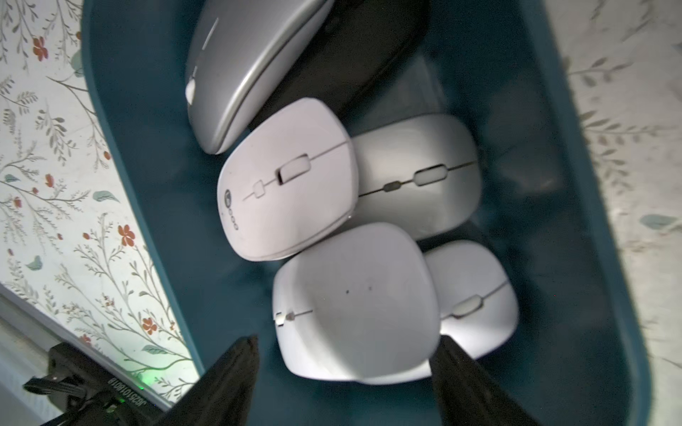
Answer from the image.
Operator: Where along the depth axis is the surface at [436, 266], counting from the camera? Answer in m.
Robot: about 0.117 m
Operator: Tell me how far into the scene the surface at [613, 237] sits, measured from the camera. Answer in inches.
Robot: about 2.6 in
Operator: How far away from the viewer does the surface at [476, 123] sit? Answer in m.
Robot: about 0.109 m
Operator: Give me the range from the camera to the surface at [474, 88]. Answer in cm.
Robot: about 10.1 cm
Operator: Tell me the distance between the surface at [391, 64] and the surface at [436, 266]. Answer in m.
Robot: about 0.096 m
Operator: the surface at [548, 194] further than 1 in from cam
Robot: yes
